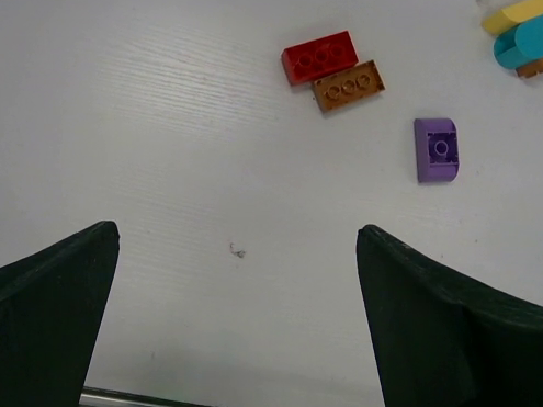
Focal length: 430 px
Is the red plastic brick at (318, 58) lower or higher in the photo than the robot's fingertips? higher
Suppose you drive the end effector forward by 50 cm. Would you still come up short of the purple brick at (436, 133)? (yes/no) no
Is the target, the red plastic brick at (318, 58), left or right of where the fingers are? right
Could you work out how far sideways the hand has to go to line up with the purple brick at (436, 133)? 17.7 cm right
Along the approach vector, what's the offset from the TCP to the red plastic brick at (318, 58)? 25.8 cm
